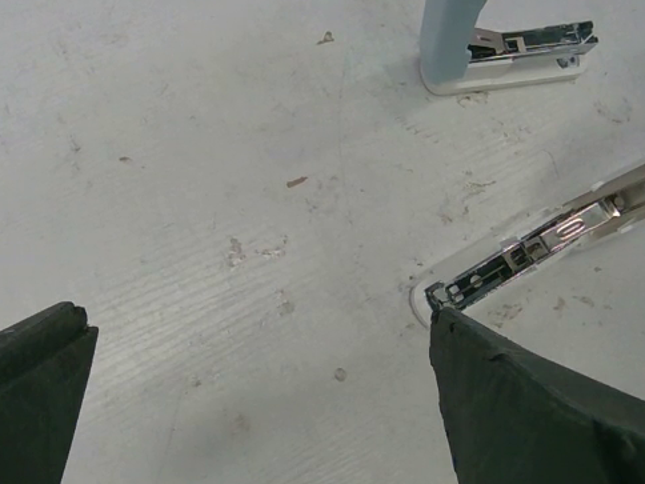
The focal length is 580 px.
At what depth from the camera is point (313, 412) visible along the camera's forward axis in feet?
1.012

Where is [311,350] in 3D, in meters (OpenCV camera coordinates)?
(-0.007, 0.059, 0.314)

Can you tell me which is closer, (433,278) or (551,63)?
(433,278)

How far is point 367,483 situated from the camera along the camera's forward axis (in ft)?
1.004

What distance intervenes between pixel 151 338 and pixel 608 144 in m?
0.298

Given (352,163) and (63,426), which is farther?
(352,163)

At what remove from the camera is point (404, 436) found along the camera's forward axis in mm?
314

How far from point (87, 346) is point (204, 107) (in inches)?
8.52

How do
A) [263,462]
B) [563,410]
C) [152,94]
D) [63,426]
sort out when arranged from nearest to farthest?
[563,410], [63,426], [263,462], [152,94]

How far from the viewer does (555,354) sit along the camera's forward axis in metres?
0.338

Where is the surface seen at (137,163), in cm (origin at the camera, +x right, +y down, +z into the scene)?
(-10.4, -4.4, 31.7)

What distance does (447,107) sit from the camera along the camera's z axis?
358mm

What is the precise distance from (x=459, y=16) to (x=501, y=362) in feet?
0.676

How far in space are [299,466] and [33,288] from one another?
6.66 inches

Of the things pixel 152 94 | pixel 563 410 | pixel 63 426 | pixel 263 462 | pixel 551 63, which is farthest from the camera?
pixel 551 63

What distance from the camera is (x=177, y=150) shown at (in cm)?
32.3

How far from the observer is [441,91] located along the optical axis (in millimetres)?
354

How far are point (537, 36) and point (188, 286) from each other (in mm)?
246

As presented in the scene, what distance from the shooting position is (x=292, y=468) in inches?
11.84

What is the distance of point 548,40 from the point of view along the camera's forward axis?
0.346 metres

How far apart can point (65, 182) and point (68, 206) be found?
14 millimetres

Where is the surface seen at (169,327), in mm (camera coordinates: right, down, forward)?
(-82, 46, 303)
